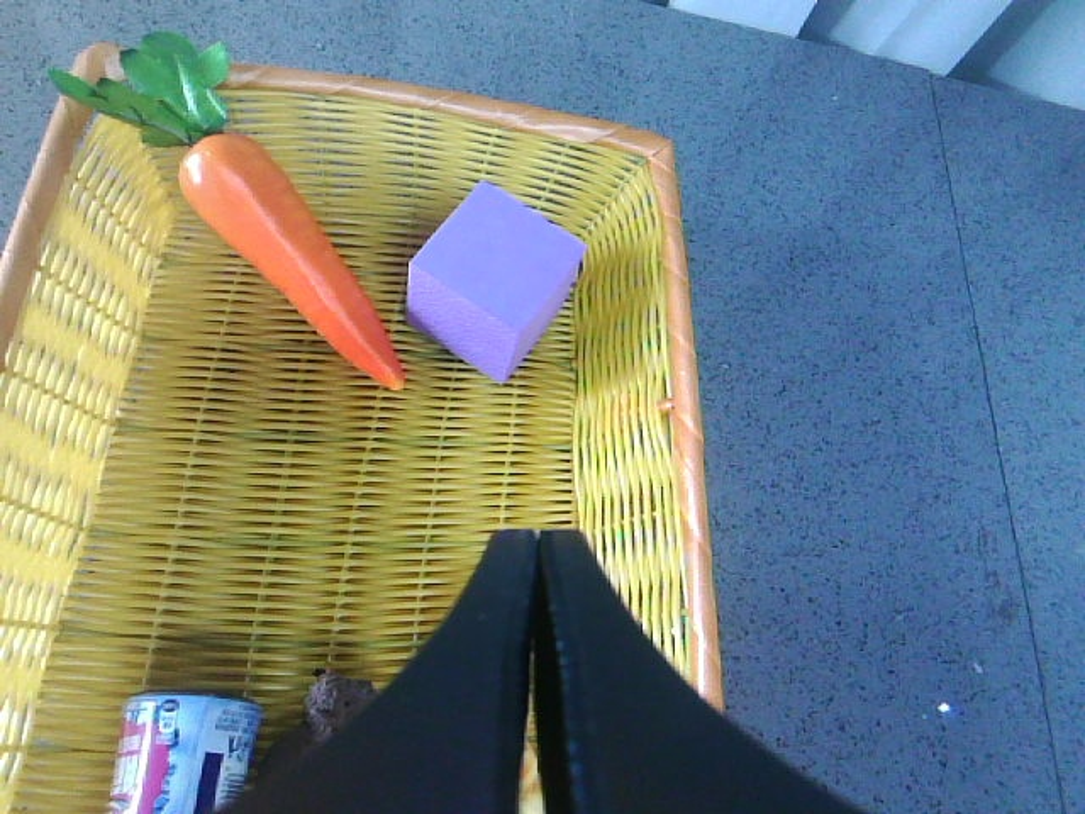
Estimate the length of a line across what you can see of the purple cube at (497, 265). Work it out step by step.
Physical size ~ 7.7 cm
Endpoints: (445, 345), (534, 211)
Size in pixels = sqrt((534 - 445)**2 + (345 - 211)**2) = 161 px
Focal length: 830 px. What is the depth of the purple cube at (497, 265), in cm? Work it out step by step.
Depth = focal length * physical size / size in pixels = 830 * 7.7 / 161 = 39.7 cm
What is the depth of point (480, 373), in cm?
41.9
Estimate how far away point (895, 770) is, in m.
0.40
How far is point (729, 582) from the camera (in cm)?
41.4
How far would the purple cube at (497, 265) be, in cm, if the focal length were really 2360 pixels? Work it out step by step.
Depth = focal length * physical size / size in pixels = 2360 * 7.7 / 161 = 112.9 cm
